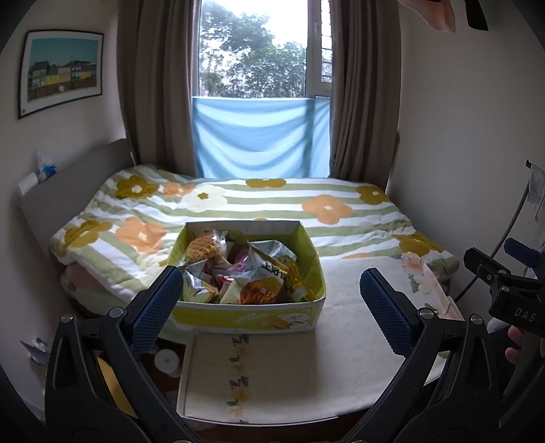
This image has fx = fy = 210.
Compared with the yellow-green cardboard box at (248,315), is the flowered striped quilt at (272,204) closer to the camera? (Y/N)

N

is pixel (211,168) nearer to camera compared to pixel (239,83)
(Y/N)

N

How far off is the flowered striped quilt at (272,204) from the yellow-green cardboard box at (248,315)?

874 millimetres

How far does pixel (159,173) lie from the point of view of this shot?

1356 millimetres

Find the depth of pixel (450,181).

813 millimetres

